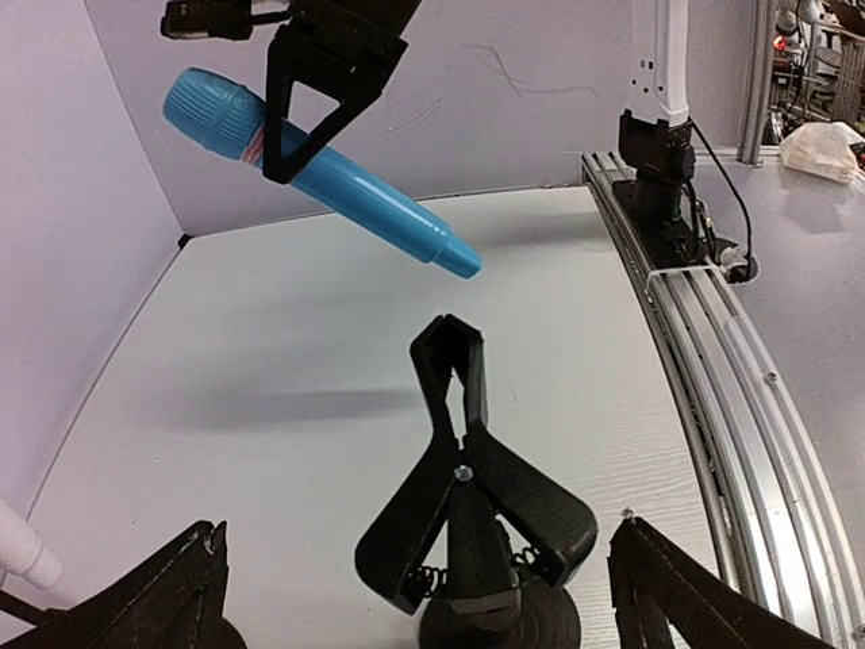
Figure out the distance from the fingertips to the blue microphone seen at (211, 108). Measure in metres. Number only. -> 0.246
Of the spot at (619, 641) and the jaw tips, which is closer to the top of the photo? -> the jaw tips
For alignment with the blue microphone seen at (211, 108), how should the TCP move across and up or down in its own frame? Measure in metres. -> 0.119 left, then 0.098 up
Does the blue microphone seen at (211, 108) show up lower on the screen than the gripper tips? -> no
